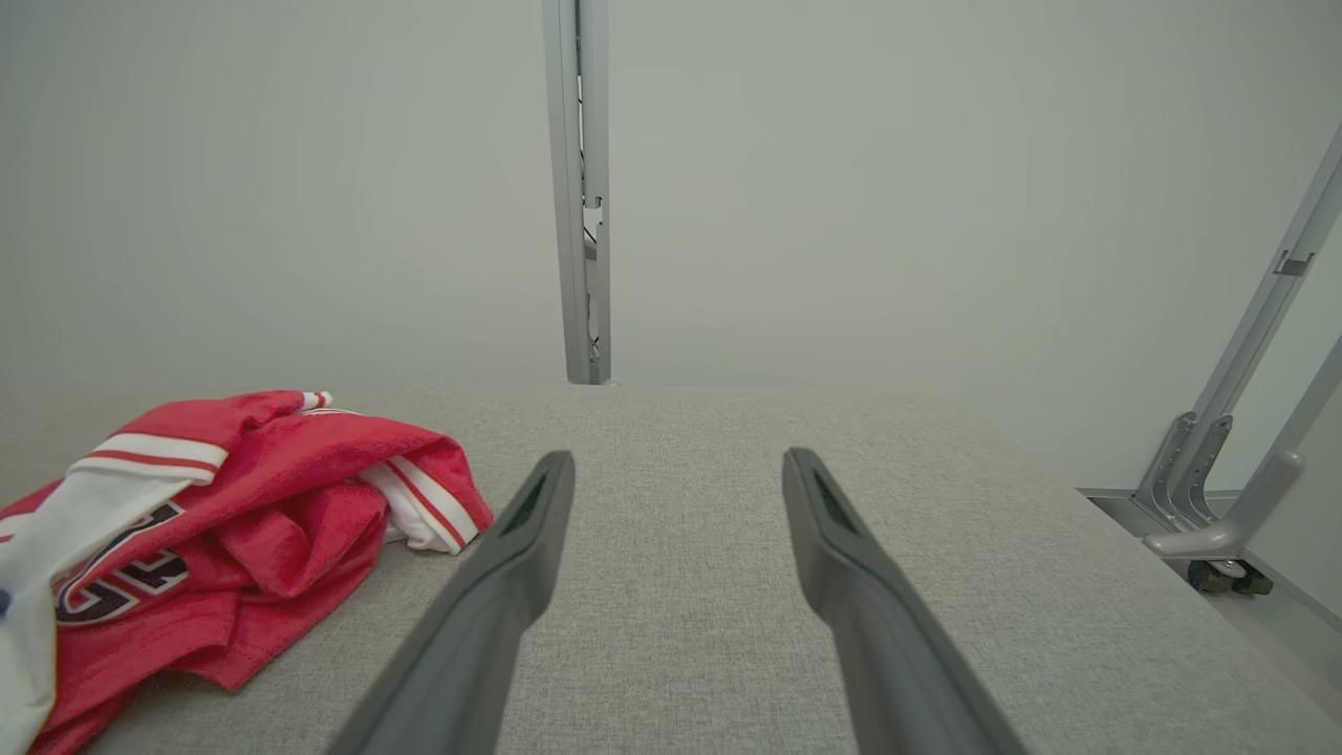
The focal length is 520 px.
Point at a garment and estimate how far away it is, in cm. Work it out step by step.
Pixel: (282, 492)
Opposite edges: (124, 426), (268, 662)
Span in the image = sqrt((268 - 124)**2 + (662 - 426)**2) = 276 px
Actual span ~ 11.3 cm
Distance from the camera = focal length * actual span / span in the image = 520 * 11.3 / 276 = 21.3 cm
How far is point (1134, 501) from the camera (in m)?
0.893
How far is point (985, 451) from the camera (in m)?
0.420
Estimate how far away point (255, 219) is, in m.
0.664
